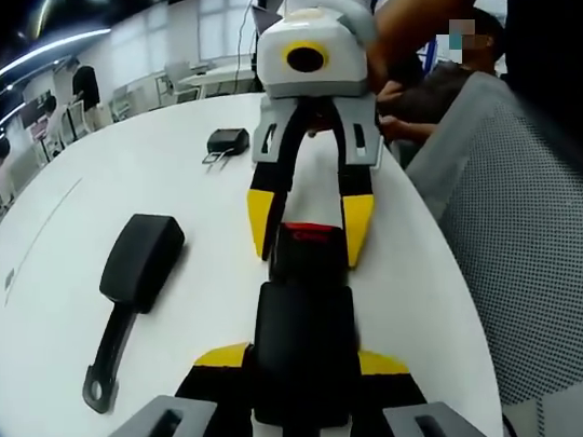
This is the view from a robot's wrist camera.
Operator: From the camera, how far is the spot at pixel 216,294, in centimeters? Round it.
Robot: Roughly 14cm.
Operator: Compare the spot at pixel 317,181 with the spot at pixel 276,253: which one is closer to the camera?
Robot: The spot at pixel 276,253.
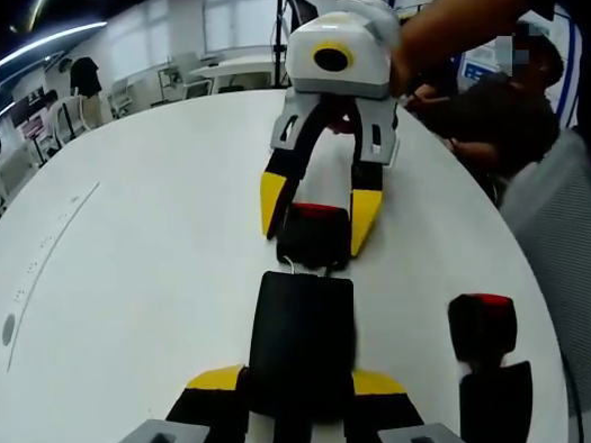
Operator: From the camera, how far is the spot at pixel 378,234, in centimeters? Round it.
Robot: Roughly 19cm.
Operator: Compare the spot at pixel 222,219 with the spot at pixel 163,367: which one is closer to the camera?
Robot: The spot at pixel 163,367.
